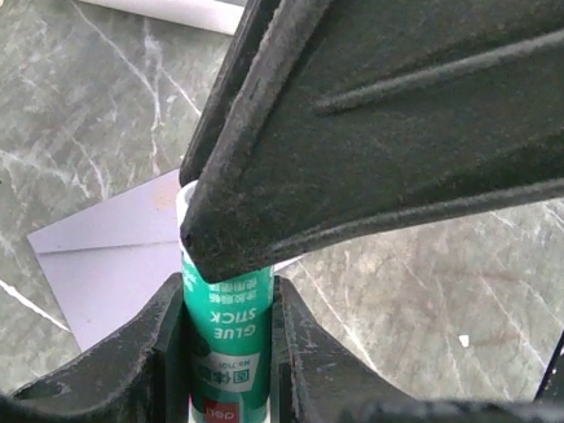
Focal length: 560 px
Operator: Nearer to camera: the glue stick seen at (229, 353), or pixel (355, 298)?
Robot: The glue stick seen at (229, 353).
Operator: which is deeper pixel (16, 84) or pixel (335, 95)
Robot: Pixel (16, 84).
Operator: At what distance from the camera does pixel (305, 142) appear?
Robot: 87 mm.
Operator: Guess how far pixel (349, 402) is from the lens.
Robot: 72 mm.
Operator: At what distance from the camera does pixel (371, 79) appear?
Robot: 84 mm.
